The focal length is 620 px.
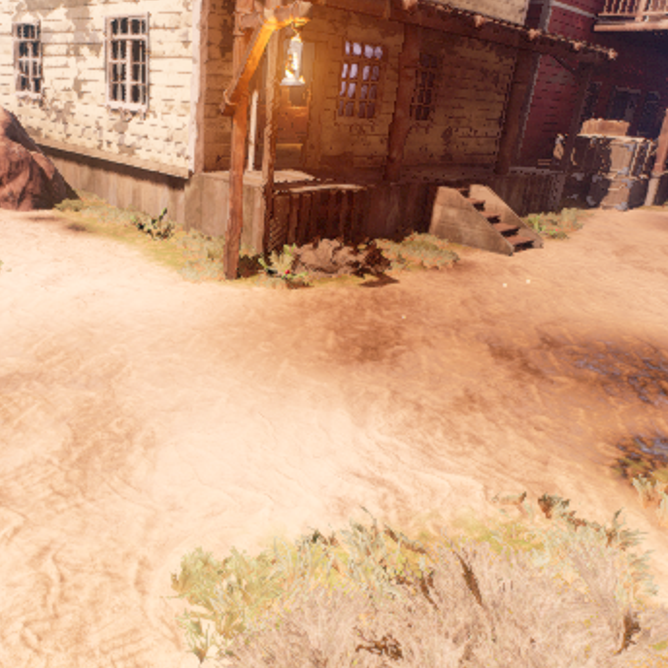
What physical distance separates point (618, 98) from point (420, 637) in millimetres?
26069

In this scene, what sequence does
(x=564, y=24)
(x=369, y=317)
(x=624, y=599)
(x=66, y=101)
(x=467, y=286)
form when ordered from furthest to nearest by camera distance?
(x=564, y=24) → (x=66, y=101) → (x=467, y=286) → (x=369, y=317) → (x=624, y=599)

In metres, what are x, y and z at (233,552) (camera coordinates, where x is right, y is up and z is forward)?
(-0.51, -1.09, 3.05)

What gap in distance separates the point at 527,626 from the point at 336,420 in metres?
2.39

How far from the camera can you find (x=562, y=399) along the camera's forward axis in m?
5.70

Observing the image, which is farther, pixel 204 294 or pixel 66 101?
pixel 66 101

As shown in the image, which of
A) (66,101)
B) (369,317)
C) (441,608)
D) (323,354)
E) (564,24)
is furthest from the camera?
(564,24)

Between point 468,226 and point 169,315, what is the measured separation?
6.59 m

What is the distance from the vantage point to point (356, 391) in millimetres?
5308

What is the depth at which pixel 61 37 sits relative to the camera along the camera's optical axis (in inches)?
463

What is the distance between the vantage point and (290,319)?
6828mm

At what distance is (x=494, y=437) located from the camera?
4851 mm

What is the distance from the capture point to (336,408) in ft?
16.1

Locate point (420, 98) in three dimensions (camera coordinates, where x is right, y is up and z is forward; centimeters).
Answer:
(233, 667, 1817)

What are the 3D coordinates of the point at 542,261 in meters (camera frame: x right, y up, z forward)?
(3.41, 1.21, 11.02)

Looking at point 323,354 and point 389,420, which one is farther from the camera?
point 323,354

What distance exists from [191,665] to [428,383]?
355 cm

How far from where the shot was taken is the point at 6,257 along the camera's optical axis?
308 inches

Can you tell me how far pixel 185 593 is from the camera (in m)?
2.85

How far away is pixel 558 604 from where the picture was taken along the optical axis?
2733 millimetres

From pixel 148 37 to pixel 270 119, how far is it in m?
3.34

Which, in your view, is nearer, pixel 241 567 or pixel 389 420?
pixel 241 567

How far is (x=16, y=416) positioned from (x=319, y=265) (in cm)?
438
